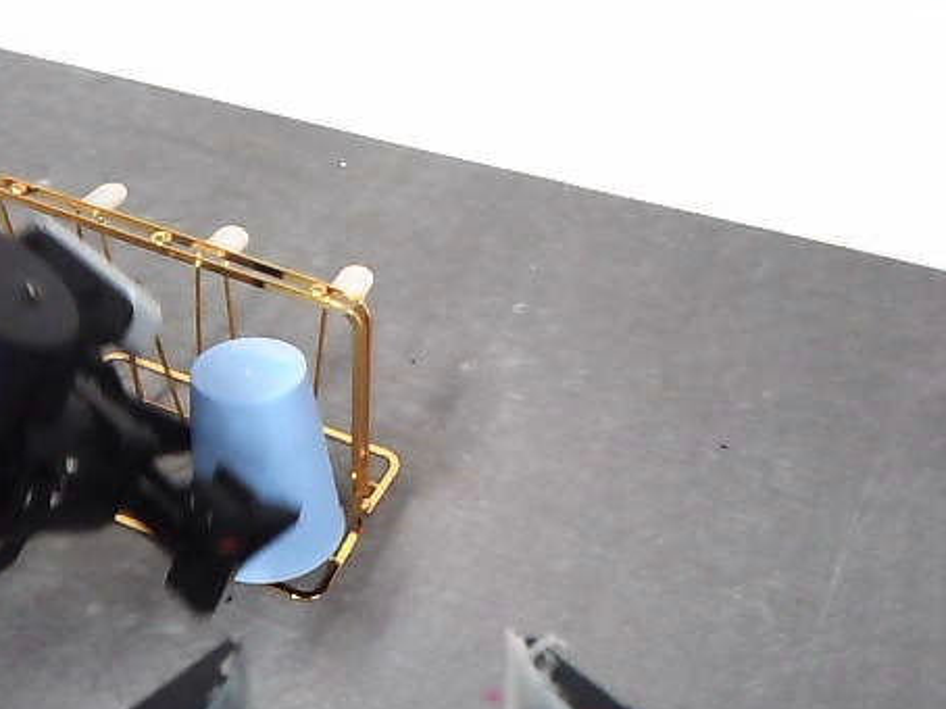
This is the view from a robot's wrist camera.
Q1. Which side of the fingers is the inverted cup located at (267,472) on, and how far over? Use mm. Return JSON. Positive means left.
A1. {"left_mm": 61}

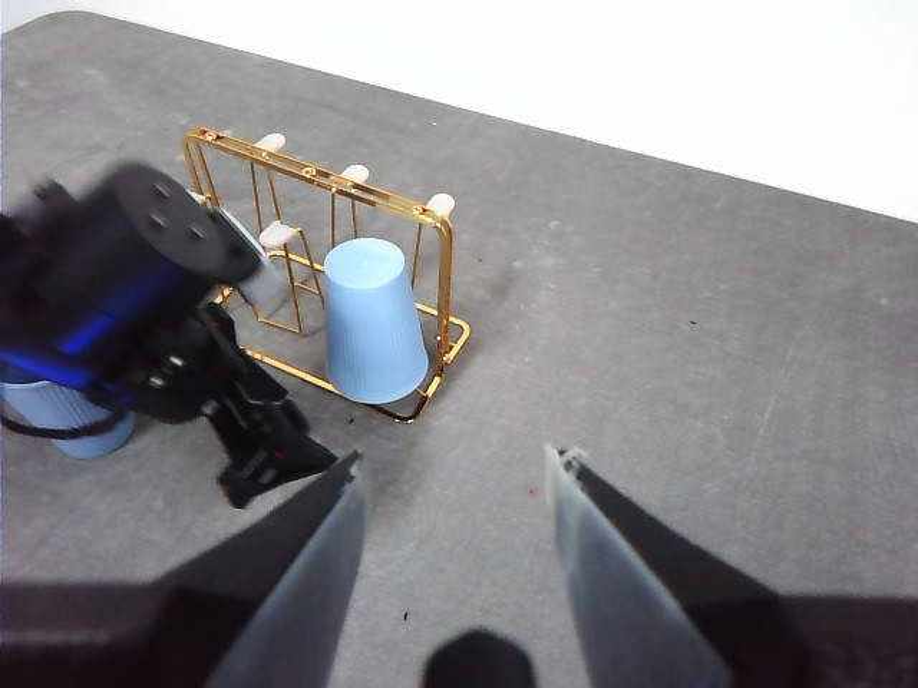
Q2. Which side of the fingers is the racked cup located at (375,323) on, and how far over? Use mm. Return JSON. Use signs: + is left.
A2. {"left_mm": 65}

